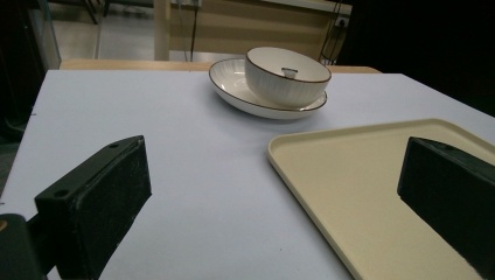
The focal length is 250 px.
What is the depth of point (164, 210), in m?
0.204
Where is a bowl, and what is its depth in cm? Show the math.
Location: (276, 78)
Endpoints: (245, 64), (322, 90)
Apparent size = sqrt((322 - 245)^2 + (90 - 64)^2) = 81 px
True size: about 10.2 cm
Distance = focal length * true size / apparent size = 250 * 10.2 / 81 = 31.5 cm
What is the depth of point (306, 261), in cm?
18.9
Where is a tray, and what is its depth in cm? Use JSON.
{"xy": [337, 166], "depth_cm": 28.3}
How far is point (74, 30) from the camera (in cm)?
247.0
